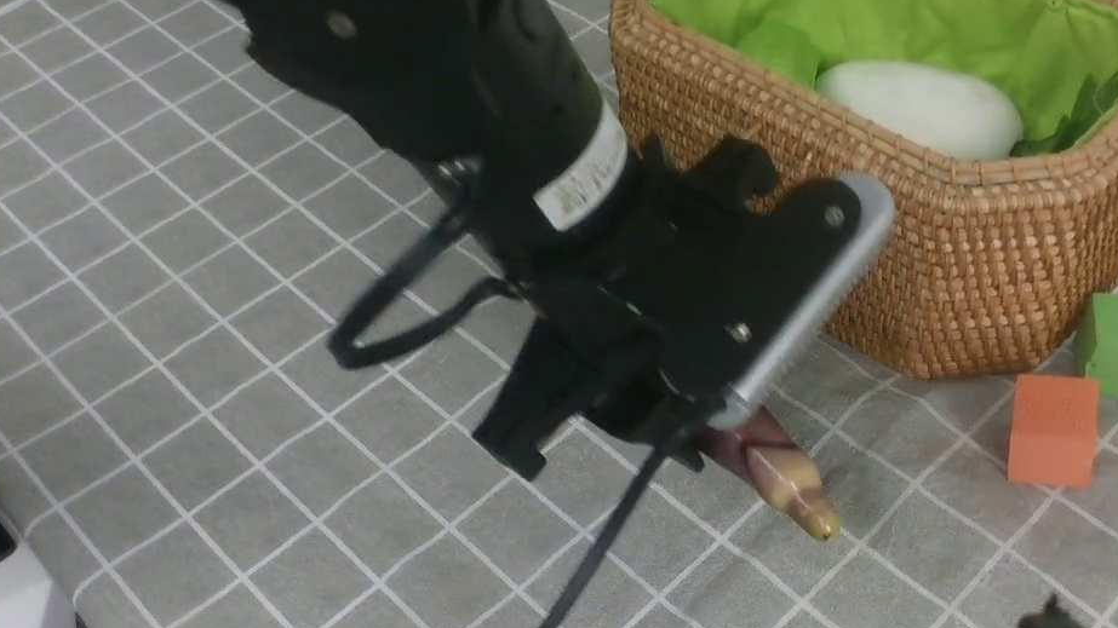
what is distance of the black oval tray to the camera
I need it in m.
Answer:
not visible
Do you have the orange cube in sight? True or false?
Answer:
true
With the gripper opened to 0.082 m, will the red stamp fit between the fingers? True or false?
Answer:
not in view
